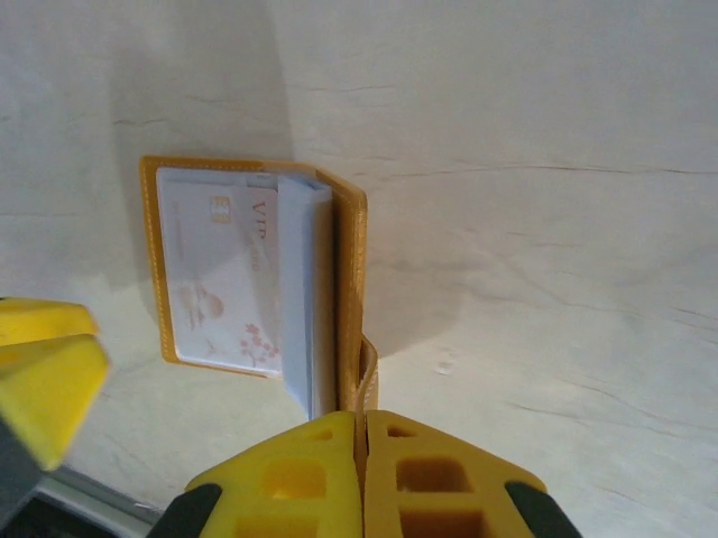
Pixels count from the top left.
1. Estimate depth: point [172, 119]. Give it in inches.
approx. 7.6in
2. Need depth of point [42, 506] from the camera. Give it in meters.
approx. 0.308m
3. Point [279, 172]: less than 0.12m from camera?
nope
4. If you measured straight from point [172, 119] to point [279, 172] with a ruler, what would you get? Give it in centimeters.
approx. 5.7cm
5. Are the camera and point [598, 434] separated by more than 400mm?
nope
